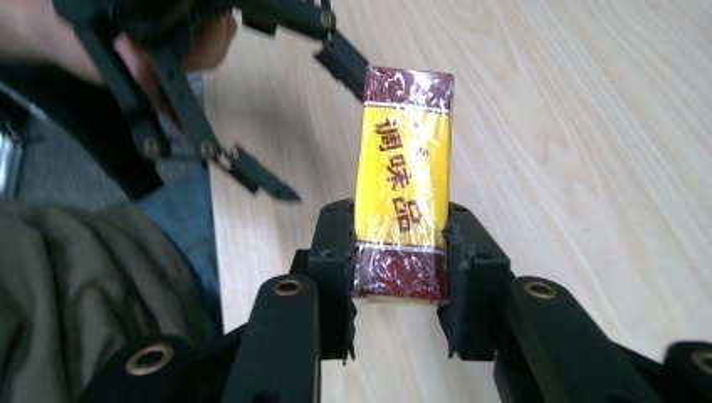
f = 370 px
- What depth does the camera see the point at (x=353, y=91) at?
- 18.4 cm
- Determine whether the box at (x=405, y=180) is located at a distance greater than 5.8 cm from the camera.
- yes
- Tell me by how much the point at (x=126, y=76) is farther from the camera than the point at (x=481, y=340).
- 6.9 cm
- At what distance from the camera does the point at (x=289, y=99) appear?
- 29.9 cm
- What distance is the point at (x=556, y=316) from the camera at?
- 6.2 cm
- Checking: how far is the point at (x=464, y=276) from my camera right now?
- 7.6 cm
- How far is the point at (x=353, y=91) from the box at (x=405, y=180)?
- 10.4 cm
